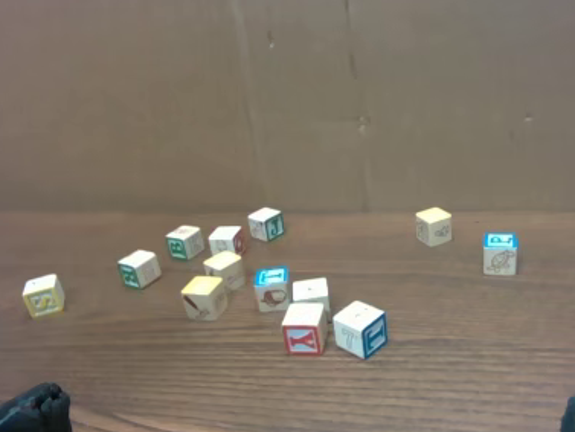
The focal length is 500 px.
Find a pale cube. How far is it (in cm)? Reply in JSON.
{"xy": [360, 318], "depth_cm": 39.1}
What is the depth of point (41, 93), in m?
0.750
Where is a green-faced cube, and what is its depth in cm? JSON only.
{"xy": [141, 270], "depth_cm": 53.5}
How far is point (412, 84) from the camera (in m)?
0.569
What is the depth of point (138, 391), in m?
0.389
